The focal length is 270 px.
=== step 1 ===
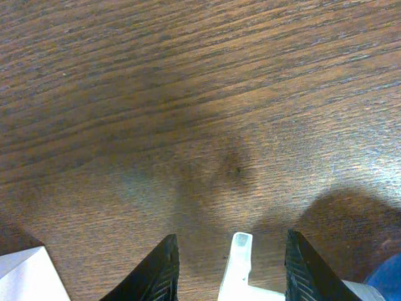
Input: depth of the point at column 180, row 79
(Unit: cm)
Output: about 11.2 centimetres
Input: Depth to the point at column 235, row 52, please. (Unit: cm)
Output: about 10.6 centimetres
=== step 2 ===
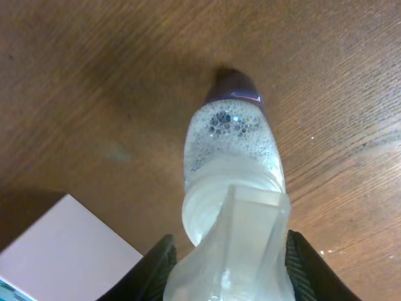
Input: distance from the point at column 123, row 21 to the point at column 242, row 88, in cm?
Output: about 9.8 centimetres
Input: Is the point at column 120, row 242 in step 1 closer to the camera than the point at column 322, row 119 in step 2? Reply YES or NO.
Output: YES
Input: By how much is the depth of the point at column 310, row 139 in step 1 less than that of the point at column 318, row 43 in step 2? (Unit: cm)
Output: 7.6 centimetres
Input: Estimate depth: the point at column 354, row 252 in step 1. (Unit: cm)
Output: about 11.6 centimetres
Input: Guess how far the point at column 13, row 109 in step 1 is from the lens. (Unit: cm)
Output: about 12.9 centimetres
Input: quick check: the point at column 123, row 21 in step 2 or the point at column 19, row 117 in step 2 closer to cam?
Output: the point at column 123, row 21 in step 2
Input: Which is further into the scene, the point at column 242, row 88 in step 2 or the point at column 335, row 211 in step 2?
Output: the point at column 335, row 211 in step 2
